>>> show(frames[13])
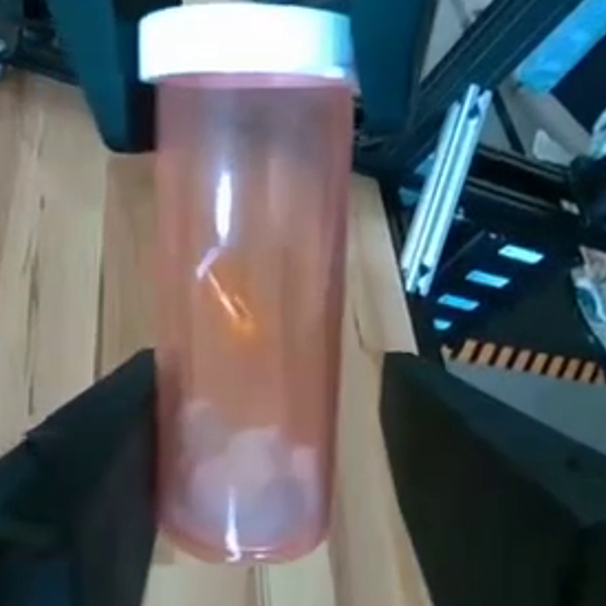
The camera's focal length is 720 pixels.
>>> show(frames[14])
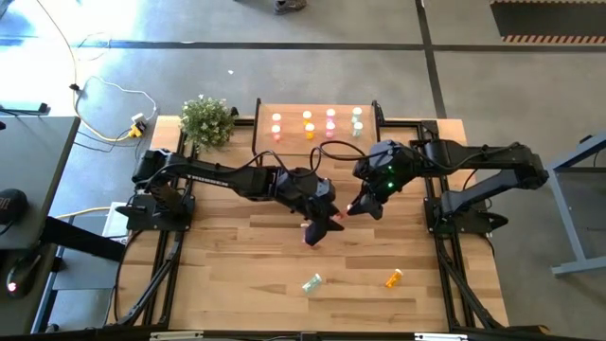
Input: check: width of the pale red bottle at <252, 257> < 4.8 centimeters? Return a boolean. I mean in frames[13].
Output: true
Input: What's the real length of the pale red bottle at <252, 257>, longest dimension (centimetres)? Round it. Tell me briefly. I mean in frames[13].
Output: 7 centimeters or so.
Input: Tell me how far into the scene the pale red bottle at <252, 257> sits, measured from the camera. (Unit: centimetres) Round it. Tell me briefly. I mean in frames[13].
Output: About 9 centimeters.
